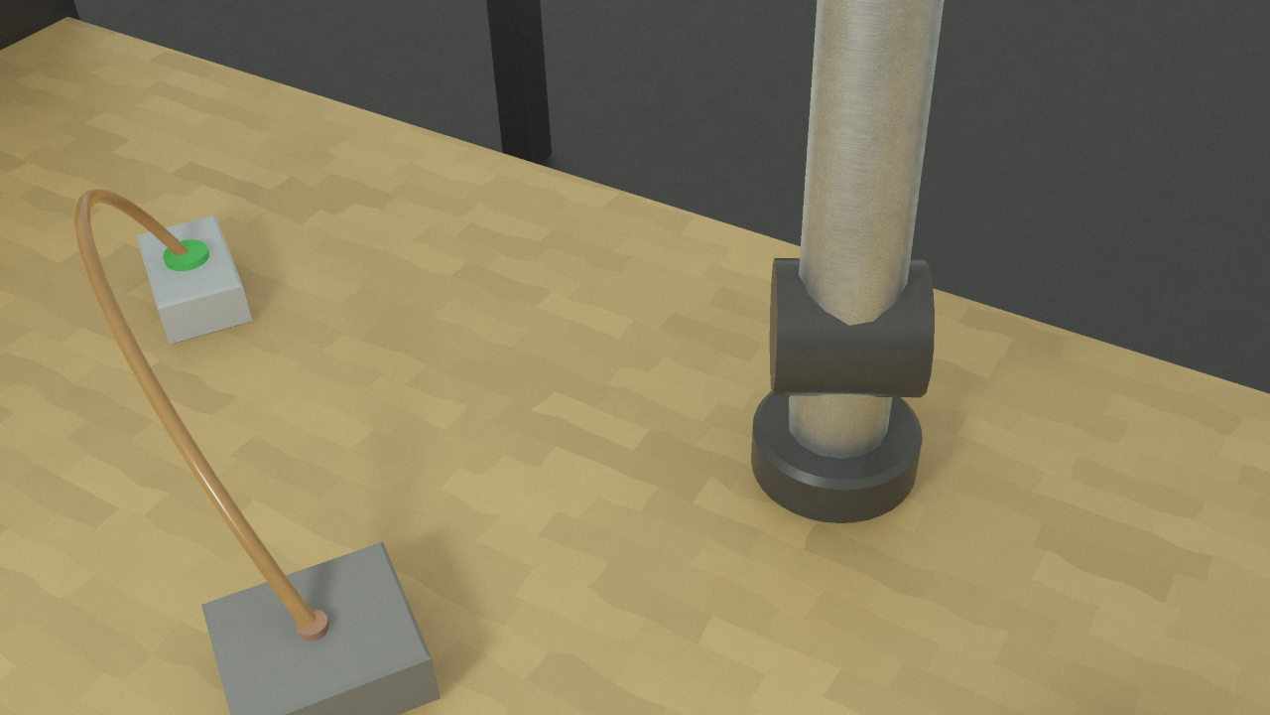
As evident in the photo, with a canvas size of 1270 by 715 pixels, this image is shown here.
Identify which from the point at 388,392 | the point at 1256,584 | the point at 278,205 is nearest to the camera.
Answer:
the point at 1256,584

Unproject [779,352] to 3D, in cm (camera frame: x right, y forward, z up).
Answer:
(7.4, 66.2, 0.3)

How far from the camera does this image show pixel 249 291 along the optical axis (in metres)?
0.906

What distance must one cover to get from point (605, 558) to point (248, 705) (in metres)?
0.204

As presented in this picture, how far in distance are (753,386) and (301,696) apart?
0.344 metres

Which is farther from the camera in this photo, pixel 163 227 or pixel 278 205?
pixel 278 205

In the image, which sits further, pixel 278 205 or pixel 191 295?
pixel 278 205

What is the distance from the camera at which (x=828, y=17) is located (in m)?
0.570

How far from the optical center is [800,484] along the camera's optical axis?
0.712 m

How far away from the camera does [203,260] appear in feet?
2.867

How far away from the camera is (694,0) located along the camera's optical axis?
9.696 ft

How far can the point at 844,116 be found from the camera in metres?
0.590

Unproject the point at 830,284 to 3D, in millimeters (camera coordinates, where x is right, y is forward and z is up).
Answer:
(98, 647, 37)

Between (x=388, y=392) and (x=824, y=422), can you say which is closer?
(x=824, y=422)

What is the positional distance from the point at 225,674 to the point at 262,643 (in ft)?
0.073

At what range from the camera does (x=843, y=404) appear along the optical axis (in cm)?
69.2

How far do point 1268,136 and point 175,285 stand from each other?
2.227m

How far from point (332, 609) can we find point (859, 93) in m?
0.356

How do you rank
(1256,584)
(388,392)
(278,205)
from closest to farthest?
(1256,584) < (388,392) < (278,205)

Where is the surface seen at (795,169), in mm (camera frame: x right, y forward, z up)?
(299, 2407, 350)

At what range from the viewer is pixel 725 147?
247.1 centimetres

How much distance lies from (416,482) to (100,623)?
0.185m

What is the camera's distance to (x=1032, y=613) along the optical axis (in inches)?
26.67
